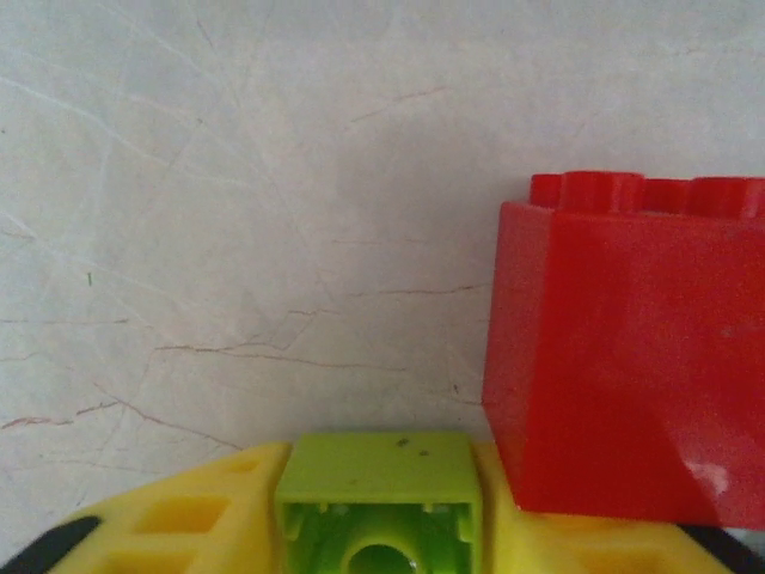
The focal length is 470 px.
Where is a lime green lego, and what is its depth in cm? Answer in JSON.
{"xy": [373, 502], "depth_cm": 7.8}
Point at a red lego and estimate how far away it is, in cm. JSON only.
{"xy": [625, 382], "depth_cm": 5.5}
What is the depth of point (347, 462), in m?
0.080
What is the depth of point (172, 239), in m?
0.088
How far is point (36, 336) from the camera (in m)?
0.094
